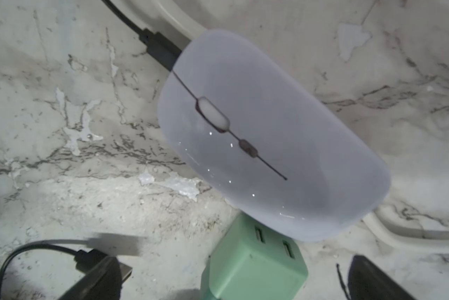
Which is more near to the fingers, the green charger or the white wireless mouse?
The green charger
